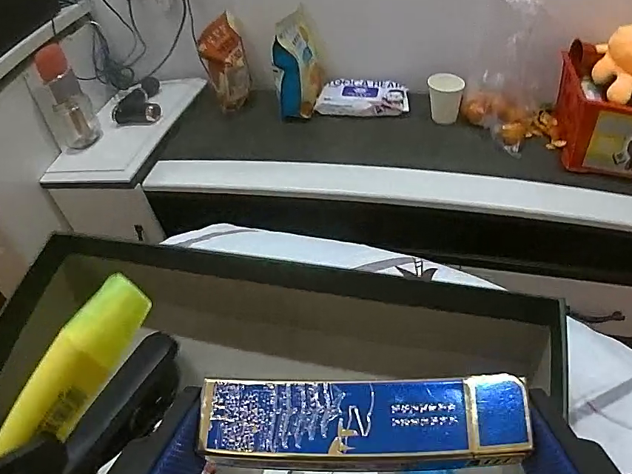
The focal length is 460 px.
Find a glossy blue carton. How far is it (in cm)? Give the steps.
Location: (365, 424)
Opposite edges: (365, 381), (367, 470)
Apparent size = √((367 - 365)² + (470 - 381)²) = 89 px
Actual size ≈ 2.1 cm
Distance from the camera = focal length · actual size / apparent size = 460 · 2.1 / 89 = 10.9 cm
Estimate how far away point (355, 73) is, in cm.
97.3
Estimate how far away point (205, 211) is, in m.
0.876
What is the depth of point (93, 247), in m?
0.230
